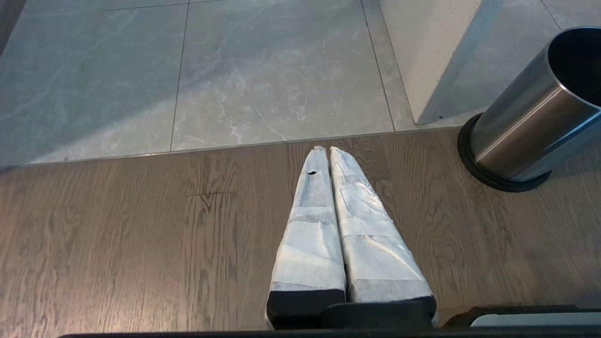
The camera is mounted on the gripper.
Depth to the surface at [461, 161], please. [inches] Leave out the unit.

30.8

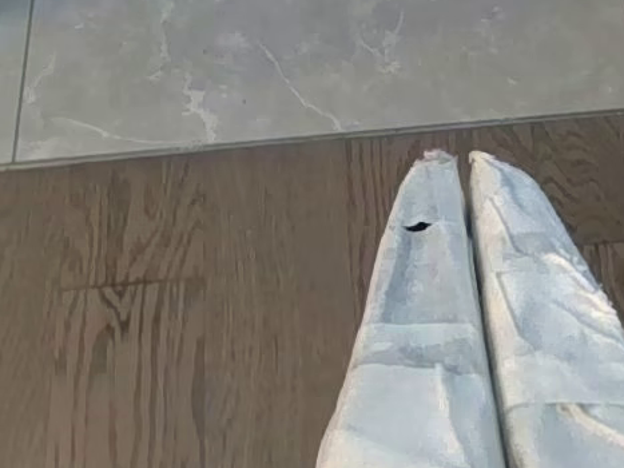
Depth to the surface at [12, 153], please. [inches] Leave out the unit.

33.3

